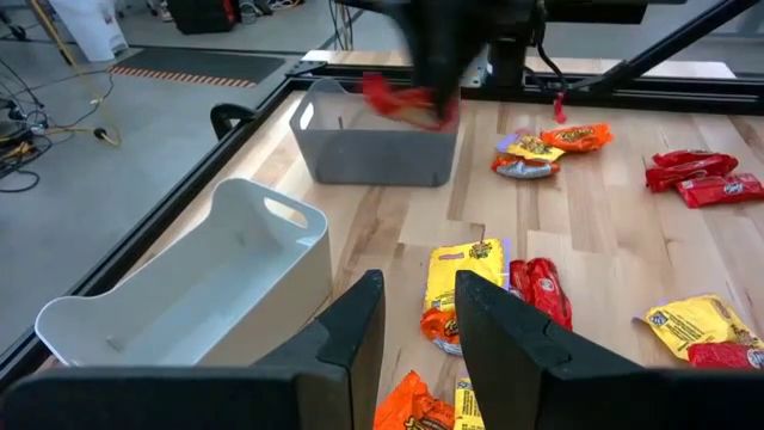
### Where does the white bin at [229, 292] sit laterally compared with the fingertips, in mm?
Left: 164 millimeters.

### What lateral and vertical jog brings the TCP onto the line toward the yellow pack at [690, 321], in mm?
Right: 229 millimeters and down: 124 millimeters.

### From what the wrist cam shows, up or down to be dead-on the white bin at [229, 292]?
Down.

### How far should the end effector advance along its axis to be level with the white bin at [229, 292], in mm?
~234 millimeters.

### how far do I still have to push forward to be even with the yellow pack at [690, 321]
(in mm)
~160 millimeters.

